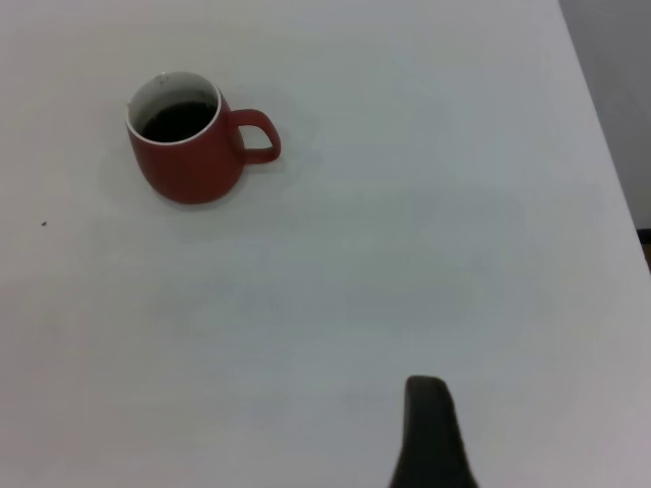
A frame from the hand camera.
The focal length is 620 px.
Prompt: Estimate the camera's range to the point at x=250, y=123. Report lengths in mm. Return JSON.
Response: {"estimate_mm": 538}

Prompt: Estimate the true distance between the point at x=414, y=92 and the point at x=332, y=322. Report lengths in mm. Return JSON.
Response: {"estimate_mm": 269}

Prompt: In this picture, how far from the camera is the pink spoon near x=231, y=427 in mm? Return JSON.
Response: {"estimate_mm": null}

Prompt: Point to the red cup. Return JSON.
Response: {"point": [191, 148]}

